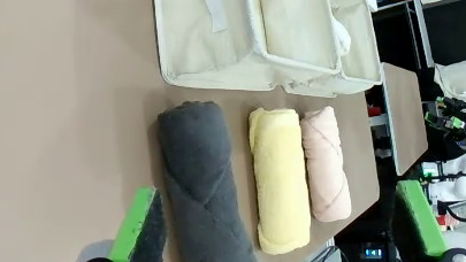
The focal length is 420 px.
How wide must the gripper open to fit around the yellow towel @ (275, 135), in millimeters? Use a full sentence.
The span of the yellow towel @ (275, 135) from edge to edge is 72 mm.
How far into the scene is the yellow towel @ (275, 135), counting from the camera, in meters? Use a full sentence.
In camera coordinates, the yellow towel @ (275, 135) has a depth of 0.595 m.
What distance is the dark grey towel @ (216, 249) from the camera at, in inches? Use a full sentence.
The dark grey towel @ (216, 249) has a depth from the camera of 16.1 in.
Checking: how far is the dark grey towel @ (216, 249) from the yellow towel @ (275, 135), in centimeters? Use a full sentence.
Taking depth into account, the dark grey towel @ (216, 249) and the yellow towel @ (275, 135) are 22.0 cm apart.
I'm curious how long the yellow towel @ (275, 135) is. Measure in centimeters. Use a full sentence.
Measured end to end, the yellow towel @ (275, 135) is approximately 20.7 cm.
